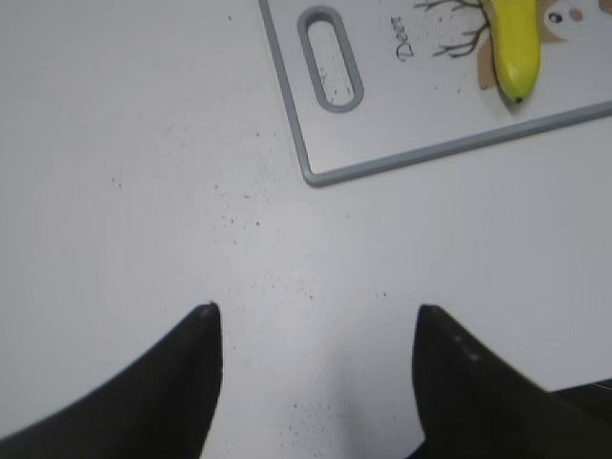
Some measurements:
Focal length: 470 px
left shift needed to align gripper with the banana? (yes/no) no
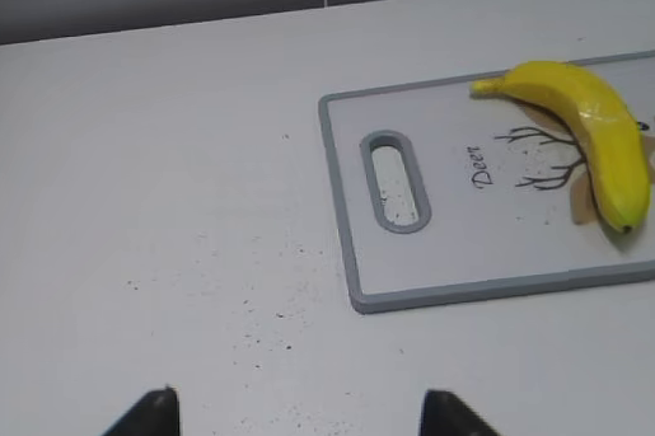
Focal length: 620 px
left shift needed to align gripper with the banana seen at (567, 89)? (yes/no) no
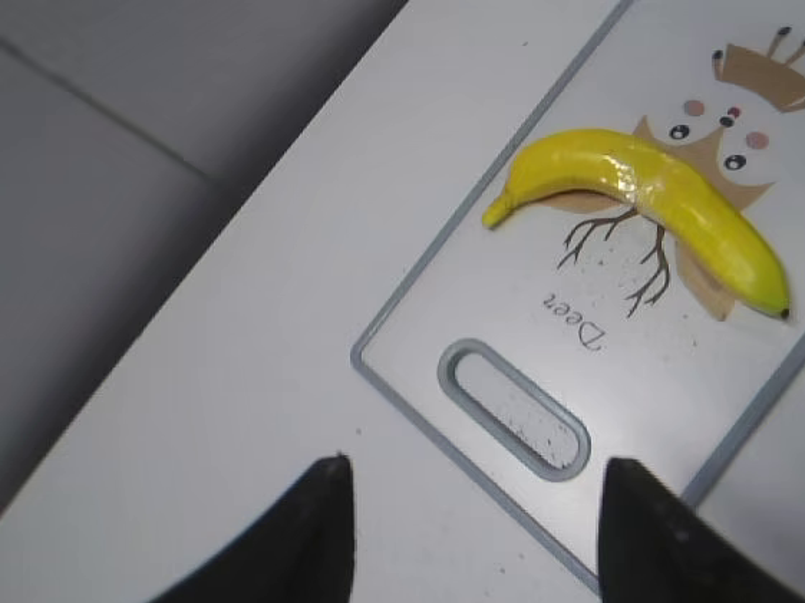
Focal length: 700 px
left shift needed to align gripper with the banana? (yes/no) no
